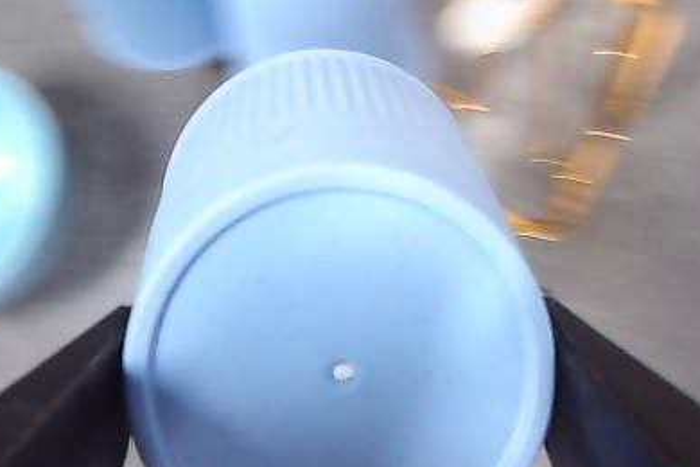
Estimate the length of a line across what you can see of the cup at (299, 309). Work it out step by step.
True size: about 5.2 cm
Endpoints: (133, 309), (544, 309)
Apparent size = 544 - 133 = 411 px
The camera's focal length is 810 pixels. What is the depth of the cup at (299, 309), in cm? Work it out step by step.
Distance = focal length * true size / apparent size = 810 * 5.2 / 411 = 10.2 cm
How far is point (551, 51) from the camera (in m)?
0.386
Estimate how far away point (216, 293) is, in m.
0.102
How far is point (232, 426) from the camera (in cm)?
10.7
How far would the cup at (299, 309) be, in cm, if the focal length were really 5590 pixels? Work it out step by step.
Distance = focal length * true size / apparent size = 5590 * 5.2 / 411 = 70.7 cm
